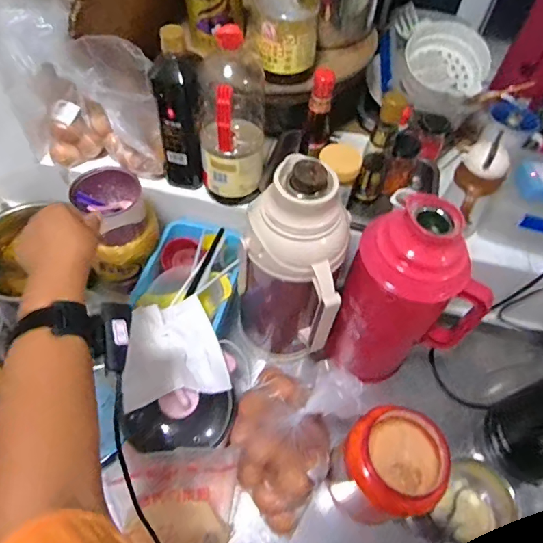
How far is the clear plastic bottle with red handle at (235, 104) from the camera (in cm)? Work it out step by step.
Edges: (232, 24), (232, 204)
True size ≈ 28.3 cm
Size in pixels = 204 - 24 = 180 px
Focal length ≈ 430 px
Depth = focal length * true size / size in pixels = 430 * 28.3 / 180 = 67.6 cm
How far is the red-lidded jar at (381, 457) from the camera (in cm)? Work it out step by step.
Edges: (330, 464), (451, 464)
True size ≈ 17.4 cm
Size in pixels = 451 - 330 = 121 px
Depth = focal length * true size / size in pixels = 430 * 17.4 / 121 = 61.8 cm
